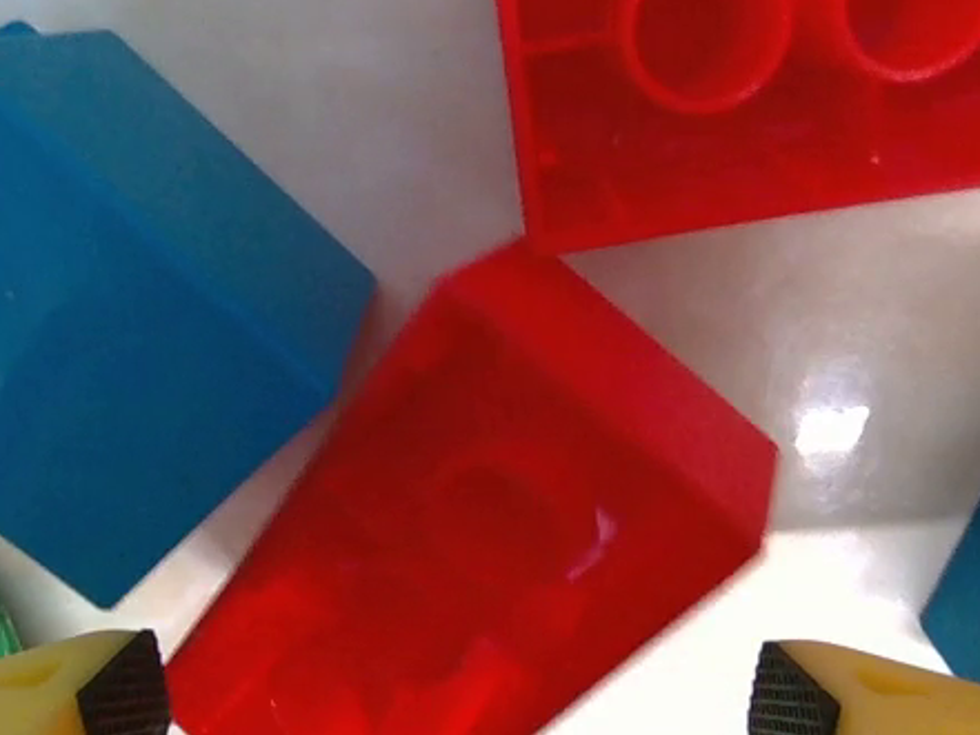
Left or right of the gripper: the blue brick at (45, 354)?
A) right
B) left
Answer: B) left
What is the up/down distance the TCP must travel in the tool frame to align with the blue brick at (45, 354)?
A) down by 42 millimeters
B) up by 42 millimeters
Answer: B) up by 42 millimeters
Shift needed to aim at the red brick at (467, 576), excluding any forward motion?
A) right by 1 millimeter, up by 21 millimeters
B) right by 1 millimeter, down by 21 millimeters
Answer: A) right by 1 millimeter, up by 21 millimeters
